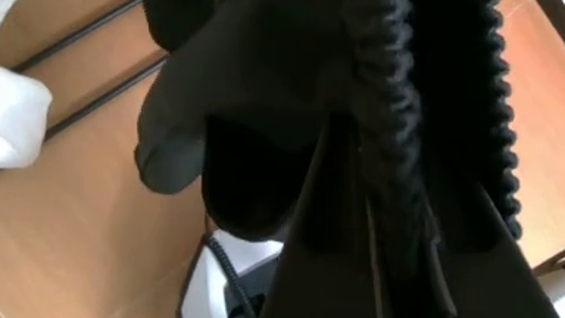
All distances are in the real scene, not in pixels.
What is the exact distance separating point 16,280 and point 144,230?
0.278 meters

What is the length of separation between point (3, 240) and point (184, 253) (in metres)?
0.384

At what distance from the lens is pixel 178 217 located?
1196 mm

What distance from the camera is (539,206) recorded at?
1.355 metres

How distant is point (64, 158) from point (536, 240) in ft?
4.222

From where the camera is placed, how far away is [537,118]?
1.380m

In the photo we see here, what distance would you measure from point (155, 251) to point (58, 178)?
274 mm

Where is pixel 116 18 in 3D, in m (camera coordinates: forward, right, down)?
(1.205, -0.399, -0.346)

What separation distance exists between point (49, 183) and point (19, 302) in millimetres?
262

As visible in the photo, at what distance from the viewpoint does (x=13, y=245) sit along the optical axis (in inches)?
45.06

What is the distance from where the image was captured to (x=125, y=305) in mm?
1164

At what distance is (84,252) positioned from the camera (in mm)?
1162

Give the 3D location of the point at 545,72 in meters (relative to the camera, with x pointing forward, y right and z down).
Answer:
(1.388, 0.823, -0.269)

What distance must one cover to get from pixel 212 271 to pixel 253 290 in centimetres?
8.2

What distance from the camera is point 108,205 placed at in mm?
1177

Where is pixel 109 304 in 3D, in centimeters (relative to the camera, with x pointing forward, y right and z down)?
(116.0, -38.5, 32.6)

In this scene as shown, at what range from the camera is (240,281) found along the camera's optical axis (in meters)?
0.864

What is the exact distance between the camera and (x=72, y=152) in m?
1.177
